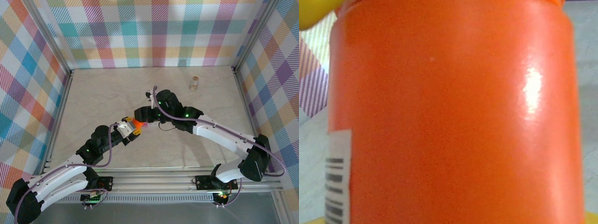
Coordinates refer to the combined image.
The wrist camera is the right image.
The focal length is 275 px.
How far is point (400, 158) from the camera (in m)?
0.05
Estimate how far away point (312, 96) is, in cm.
58.9
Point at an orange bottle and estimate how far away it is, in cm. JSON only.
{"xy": [455, 139], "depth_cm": 4.5}
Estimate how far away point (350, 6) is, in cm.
5.1
